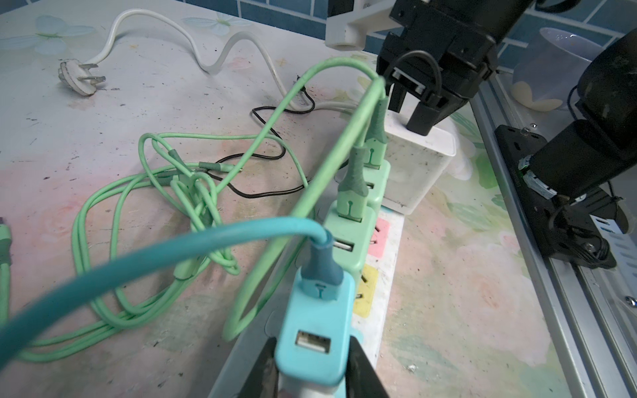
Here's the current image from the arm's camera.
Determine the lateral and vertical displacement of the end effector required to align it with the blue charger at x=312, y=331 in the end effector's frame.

right 0.1 inches and up 0.8 inches

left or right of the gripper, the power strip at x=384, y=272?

right

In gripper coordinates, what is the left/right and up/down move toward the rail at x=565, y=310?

right 8.9 inches and down 2.6 inches

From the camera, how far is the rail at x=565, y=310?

roughly 7.7 inches

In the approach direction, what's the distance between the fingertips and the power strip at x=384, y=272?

roughly 2.4 inches

